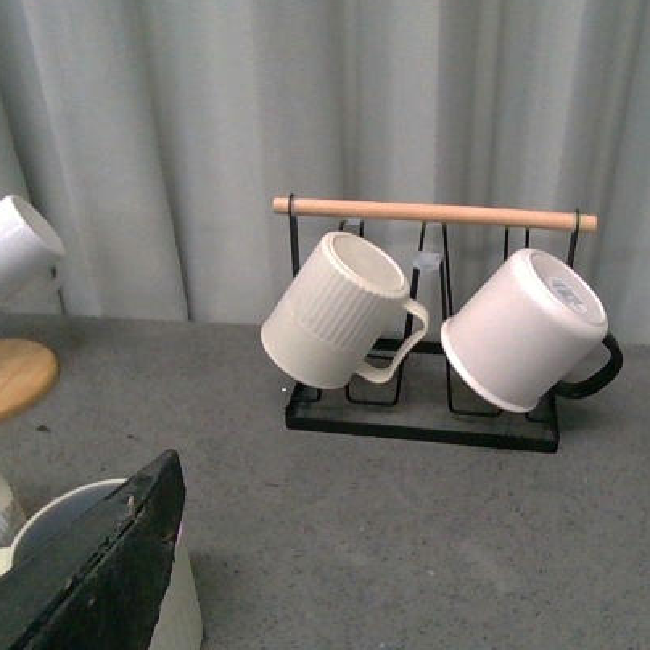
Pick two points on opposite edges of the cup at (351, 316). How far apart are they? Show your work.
True size ≈ 11.4 cm
Opposite edges: (305, 384), (391, 260)
Size in pixels = √((391 − 305)² + (384 − 260)²) = 151 px
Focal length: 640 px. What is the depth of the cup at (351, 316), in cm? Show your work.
Depth = focal length × true size / size in pixels = 640 × 11.4 / 151 = 48.3 cm
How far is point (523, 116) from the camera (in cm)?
58.3
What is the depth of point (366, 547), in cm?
43.3
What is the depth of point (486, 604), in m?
0.40
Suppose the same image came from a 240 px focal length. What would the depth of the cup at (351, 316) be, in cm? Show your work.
Depth = focal length × true size / size in pixels = 240 × 11.4 / 151 = 18.1 cm
